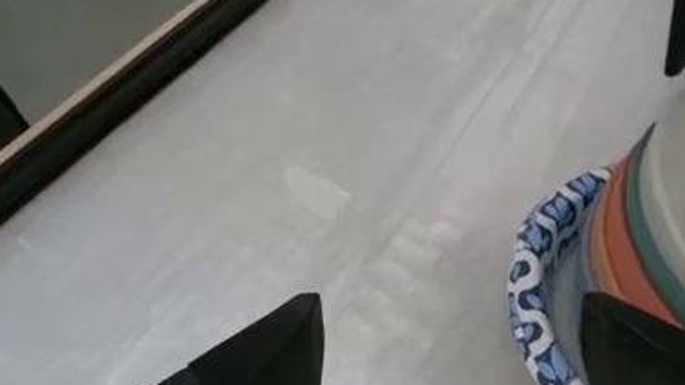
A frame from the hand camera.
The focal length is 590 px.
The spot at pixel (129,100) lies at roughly 44.1 centimetres from the camera.
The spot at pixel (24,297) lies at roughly 36.2 centimetres from the camera.
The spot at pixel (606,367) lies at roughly 8.9 centimetres from the camera.
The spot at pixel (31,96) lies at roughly 149.8 centimetres from the camera.
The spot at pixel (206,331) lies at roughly 35.3 centimetres from the camera.
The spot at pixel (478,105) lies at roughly 46.5 centimetres from the camera.
